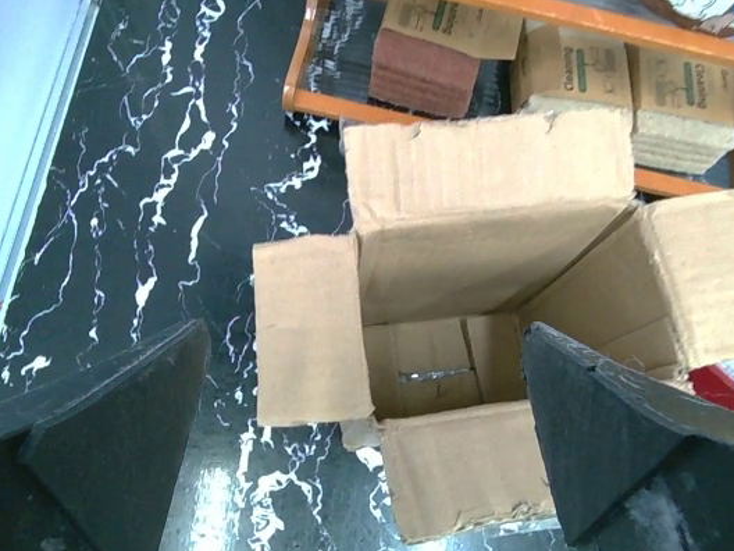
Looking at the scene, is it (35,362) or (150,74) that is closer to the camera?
(35,362)

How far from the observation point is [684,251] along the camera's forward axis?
286 millimetres

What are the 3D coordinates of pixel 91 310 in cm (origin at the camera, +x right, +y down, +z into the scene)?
(-23.9, 3.1, 46.8)

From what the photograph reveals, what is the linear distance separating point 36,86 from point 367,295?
0.405m

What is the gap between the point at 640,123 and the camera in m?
0.503

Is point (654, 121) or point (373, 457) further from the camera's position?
point (654, 121)

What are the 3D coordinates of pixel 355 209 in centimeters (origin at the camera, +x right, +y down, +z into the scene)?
(-0.6, -3.4, 28.1)

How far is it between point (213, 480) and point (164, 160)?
29.7 centimetres

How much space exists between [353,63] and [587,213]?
351 millimetres

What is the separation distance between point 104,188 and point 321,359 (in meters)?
0.363

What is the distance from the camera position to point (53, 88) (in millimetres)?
537

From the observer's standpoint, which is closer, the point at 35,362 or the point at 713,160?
the point at 35,362

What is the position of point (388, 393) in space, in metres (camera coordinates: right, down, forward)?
(0.018, 0.101, 0.468)

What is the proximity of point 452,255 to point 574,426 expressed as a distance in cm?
22.5

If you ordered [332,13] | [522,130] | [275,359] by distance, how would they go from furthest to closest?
[332,13] > [522,130] > [275,359]

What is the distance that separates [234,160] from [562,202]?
1.119ft

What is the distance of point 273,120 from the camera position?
0.547 meters

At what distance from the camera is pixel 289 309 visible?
253 mm

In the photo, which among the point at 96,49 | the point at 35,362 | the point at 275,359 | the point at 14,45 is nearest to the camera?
the point at 275,359

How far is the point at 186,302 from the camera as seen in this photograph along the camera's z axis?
47.8cm

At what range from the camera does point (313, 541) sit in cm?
42.6

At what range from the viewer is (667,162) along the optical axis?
1.747 ft

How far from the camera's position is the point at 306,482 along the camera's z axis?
1.443 ft
